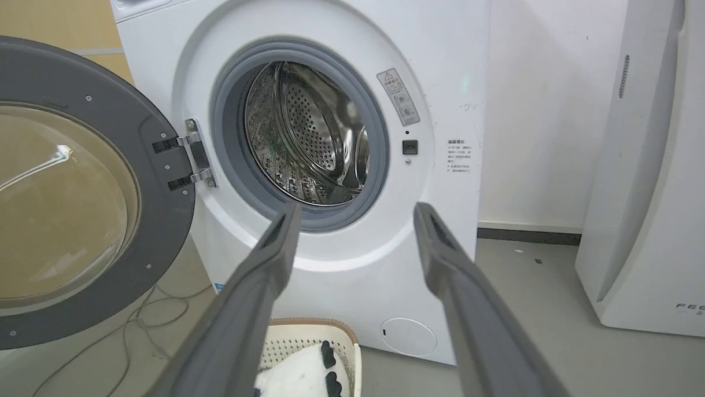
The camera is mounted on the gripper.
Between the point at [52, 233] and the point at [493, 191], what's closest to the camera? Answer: The point at [52, 233] is nearer the lens.
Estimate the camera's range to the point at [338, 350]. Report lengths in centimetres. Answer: Somewhere near 54.1 cm.
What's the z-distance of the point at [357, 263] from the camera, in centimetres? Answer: It's 54.1 cm away.
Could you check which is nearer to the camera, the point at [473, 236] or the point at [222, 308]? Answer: The nearer one is the point at [222, 308].
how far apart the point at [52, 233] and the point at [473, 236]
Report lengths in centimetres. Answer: Looks like 63.3 cm.
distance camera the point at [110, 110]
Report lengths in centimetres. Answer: 43.3 cm or so.
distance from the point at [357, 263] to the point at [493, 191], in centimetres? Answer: Just about 57.5 cm.
